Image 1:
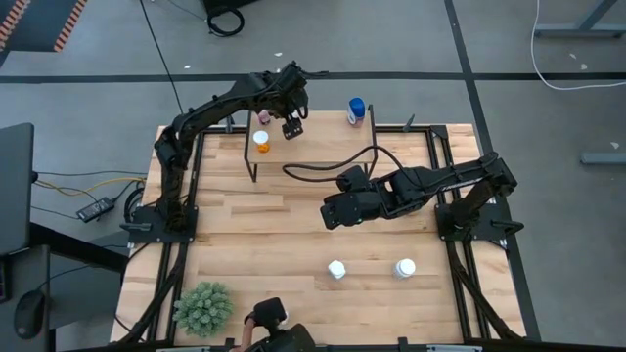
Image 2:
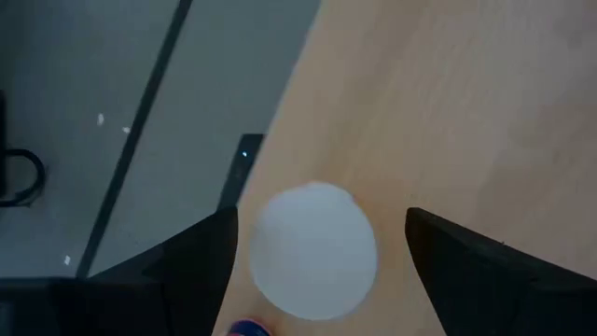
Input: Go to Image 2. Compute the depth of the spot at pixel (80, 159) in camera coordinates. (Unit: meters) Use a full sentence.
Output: Judging by eye, the spot at pixel (80, 159) is 1.39 meters from the camera.
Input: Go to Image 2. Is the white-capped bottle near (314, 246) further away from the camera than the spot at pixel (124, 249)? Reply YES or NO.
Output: NO
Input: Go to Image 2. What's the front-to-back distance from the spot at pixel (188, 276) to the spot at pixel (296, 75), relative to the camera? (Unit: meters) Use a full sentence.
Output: From the camera, the spot at pixel (296, 75) is more distant than the spot at pixel (188, 276) by 0.11 meters.
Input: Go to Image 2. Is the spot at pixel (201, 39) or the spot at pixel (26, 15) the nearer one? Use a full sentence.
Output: Weighing the spot at pixel (201, 39) against the spot at pixel (26, 15) for camera distance, the nearer is the spot at pixel (201, 39).
